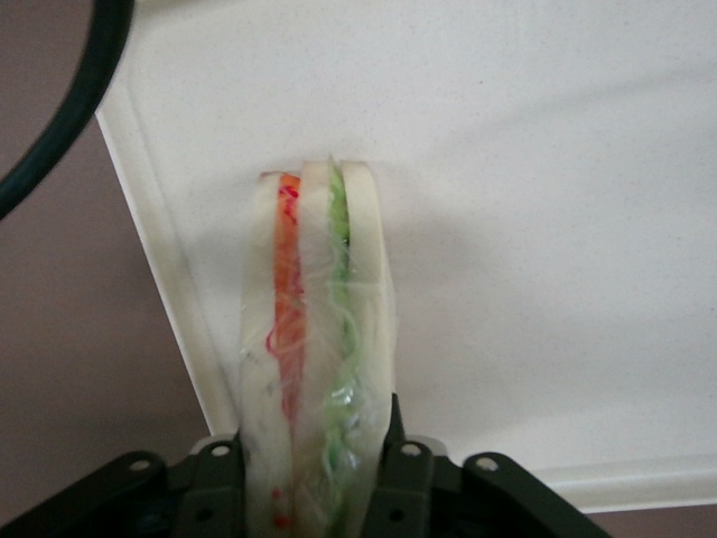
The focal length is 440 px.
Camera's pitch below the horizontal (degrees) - 72 deg
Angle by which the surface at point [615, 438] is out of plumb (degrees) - 89 deg
